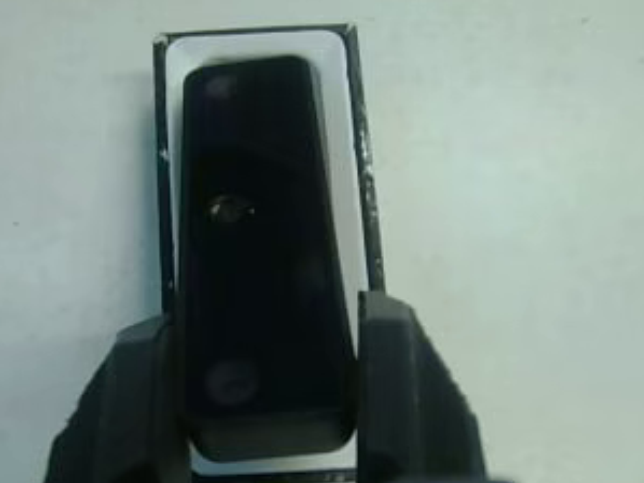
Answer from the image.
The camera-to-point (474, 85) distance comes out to 7.3 inches.
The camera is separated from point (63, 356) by 5.8 inches.
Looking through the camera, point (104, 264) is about 6.2 inches away.
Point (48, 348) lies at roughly 5.8 inches from the camera.
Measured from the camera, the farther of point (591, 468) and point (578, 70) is point (578, 70).
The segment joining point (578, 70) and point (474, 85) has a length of 1.1 inches.
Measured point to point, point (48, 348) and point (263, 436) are 2.7 inches apart.
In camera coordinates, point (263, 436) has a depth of 4.2 inches.
